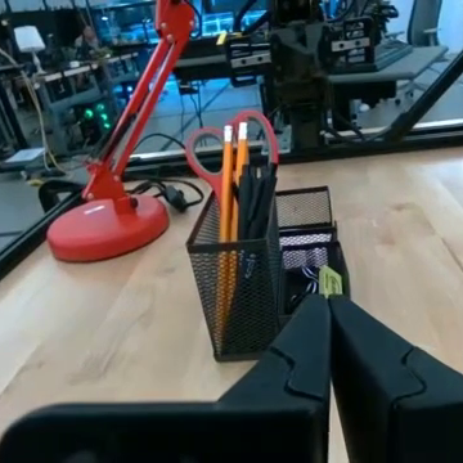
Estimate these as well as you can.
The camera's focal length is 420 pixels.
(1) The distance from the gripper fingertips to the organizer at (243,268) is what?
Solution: 6.5 in.
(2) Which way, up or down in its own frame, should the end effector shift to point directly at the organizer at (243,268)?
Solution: Down.
